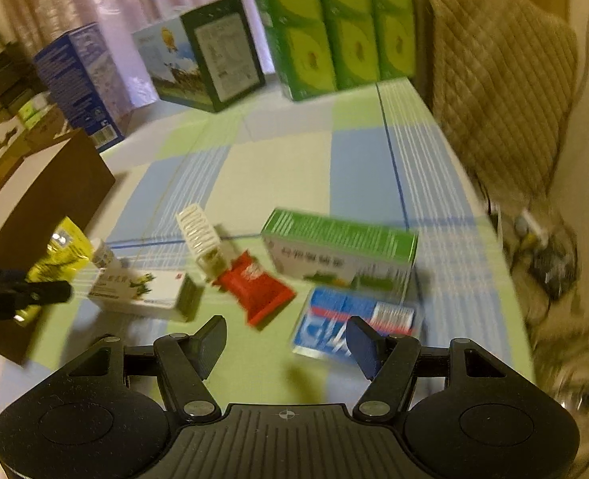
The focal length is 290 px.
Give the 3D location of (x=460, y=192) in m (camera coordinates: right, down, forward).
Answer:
(0.182, -0.052, 0.288)

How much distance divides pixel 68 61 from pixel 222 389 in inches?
23.90

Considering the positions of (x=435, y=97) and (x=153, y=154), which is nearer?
(x=153, y=154)

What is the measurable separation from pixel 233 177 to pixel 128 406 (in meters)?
0.345

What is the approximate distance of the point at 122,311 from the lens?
270 millimetres

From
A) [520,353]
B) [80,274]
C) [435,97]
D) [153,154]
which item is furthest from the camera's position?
[435,97]

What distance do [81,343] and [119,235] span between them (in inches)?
6.08

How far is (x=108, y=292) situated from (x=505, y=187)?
2.892ft

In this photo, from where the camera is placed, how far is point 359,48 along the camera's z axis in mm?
414

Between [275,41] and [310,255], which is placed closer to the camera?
[310,255]

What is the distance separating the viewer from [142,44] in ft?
1.604

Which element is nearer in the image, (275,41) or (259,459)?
(259,459)

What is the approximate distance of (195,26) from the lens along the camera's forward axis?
0.374 metres

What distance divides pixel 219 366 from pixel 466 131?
66.3 cm

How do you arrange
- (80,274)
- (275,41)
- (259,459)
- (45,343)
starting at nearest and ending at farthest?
(259,459) → (45,343) → (80,274) → (275,41)

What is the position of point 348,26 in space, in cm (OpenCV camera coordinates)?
(8.8, -33.8, 38.1)

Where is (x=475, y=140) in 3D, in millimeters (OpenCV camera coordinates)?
(424, -233, 580)

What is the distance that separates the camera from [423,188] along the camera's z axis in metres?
0.302

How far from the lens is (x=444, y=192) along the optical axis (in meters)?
0.293

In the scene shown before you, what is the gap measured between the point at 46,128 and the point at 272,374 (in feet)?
4.691

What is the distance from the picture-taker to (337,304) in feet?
0.672

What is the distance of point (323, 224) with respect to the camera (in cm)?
22.2

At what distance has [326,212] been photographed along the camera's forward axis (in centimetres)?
30.6
